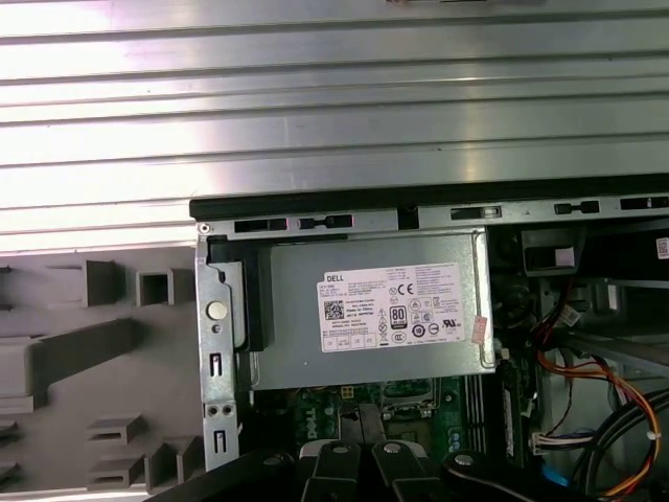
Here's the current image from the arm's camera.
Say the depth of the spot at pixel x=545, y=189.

Roughly 21.5 cm

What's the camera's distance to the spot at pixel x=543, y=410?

Roughly 36.4 cm

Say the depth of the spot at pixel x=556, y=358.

Roughly 36.7 cm

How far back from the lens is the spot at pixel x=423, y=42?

Roughly 39.1 cm

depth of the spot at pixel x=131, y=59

Roughly 38.5 cm

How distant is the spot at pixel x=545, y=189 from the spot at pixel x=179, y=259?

Roughly 30.0 cm

